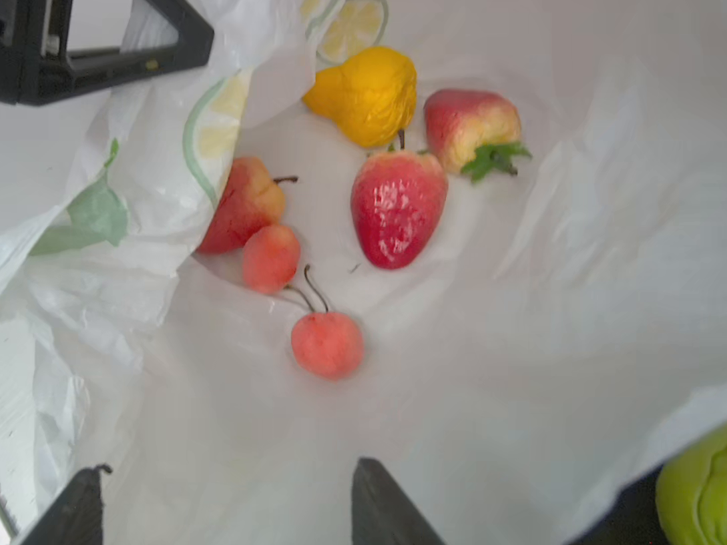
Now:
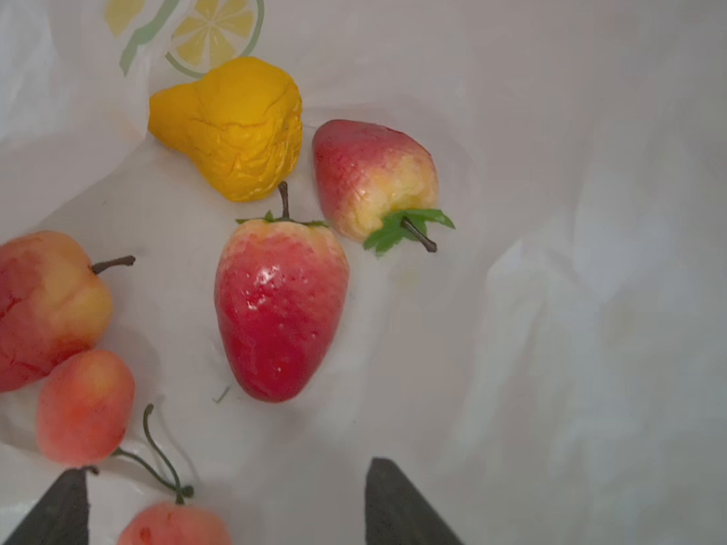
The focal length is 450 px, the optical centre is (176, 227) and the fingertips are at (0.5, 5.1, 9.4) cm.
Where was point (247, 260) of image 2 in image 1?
[375, 174]
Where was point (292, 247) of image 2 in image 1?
[406, 164]
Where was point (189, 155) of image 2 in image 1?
[332, 118]
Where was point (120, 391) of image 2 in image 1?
[289, 251]
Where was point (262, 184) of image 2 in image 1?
[386, 131]
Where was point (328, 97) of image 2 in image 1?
[436, 72]
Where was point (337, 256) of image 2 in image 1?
[439, 172]
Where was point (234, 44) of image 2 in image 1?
[364, 39]
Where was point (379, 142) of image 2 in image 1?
[475, 99]
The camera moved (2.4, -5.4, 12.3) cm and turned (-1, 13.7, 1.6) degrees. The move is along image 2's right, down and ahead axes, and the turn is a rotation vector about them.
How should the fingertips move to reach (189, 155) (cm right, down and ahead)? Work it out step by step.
Match in image 1: (332, 118)
Lens distortion: small, but non-square pixels can throw off triangulation
Depth ≈ 24.7 cm
Right of the camera ≈ 0.7 cm
Down from the camera ≈ -3.7 cm
From the fingertips = (right, down, depth) - fingertips = (0.7, -3.7, 24.7) - (0.5, 5.1, 9.4) = (0.2, -8.8, 15.3) cm
If I closed now, would that point be between the fingertips? no
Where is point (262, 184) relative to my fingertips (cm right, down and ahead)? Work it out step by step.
Match in image 1: (386, 131)
Lens distortion: small, but non-square pixels can throw off triangulation
Depth ≈ 23.6 cm
Right of the camera ≈ 4.5 cm
Down from the camera ≈ -2.1 cm
From the fingertips = (right, down, depth) - fingertips = (4.5, -2.1, 23.6) - (0.5, 5.1, 9.4) = (4.0, -7.2, 14.2) cm
If I closed now, would that point be between the fingertips? no
